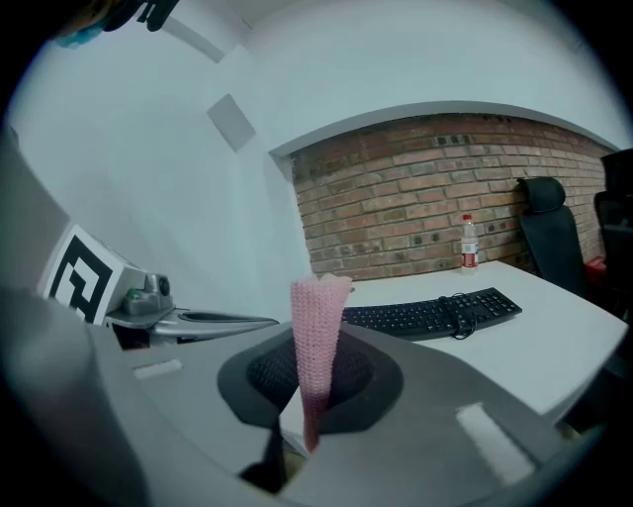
<question>Check whether the distance from the camera to the point at (x=282, y=288) is below 100 centimeters. Answer in JSON.</question>
<answer>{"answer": true}</answer>
<question>If I'm looking through this camera, how far away is the point at (x=393, y=193) (cm)? Answer in JSON.</question>
<answer>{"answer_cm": 57.6}</answer>
<question>Which is nearer to the camera, would you say: the point at (x=375, y=175) or the point at (x=204, y=271)? Answer in JSON.</question>
<answer>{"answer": "point at (x=204, y=271)"}</answer>
<question>How far is it from the point at (x=375, y=175) over to the point at (x=379, y=212) (cm)? Answer in JSON.</question>
<answer>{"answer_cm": 16.4}</answer>
<question>Estimate the camera's range to the point at (x=308, y=319). (Unit: cm) Answer in JSON.</question>
<answer>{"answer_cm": 7.2}</answer>
<question>Tell me how far into the scene the point at (x=225, y=259) sits, measured from the camera. (Unit: cm) Answer in JSON.</question>
<answer>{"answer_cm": 46.3}</answer>
